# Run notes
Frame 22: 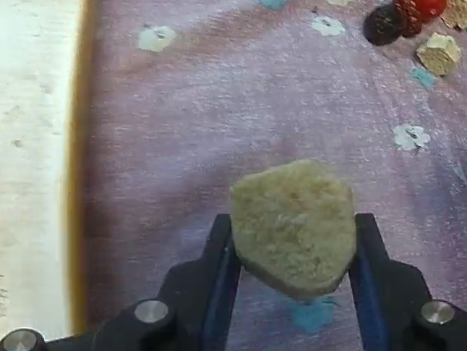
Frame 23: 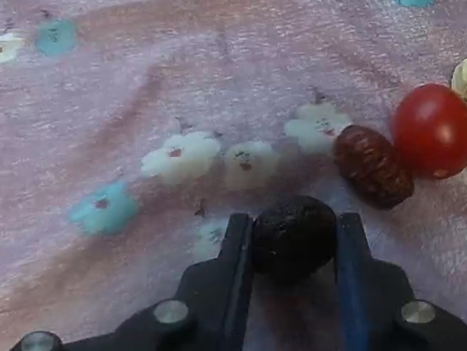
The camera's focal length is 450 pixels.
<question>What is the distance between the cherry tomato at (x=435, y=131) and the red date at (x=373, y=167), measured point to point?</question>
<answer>0.023 m</answer>
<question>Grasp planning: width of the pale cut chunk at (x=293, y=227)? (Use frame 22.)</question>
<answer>0.028 m</answer>
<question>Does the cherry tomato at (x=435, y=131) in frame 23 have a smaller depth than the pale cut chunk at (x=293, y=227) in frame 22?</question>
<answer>no</answer>
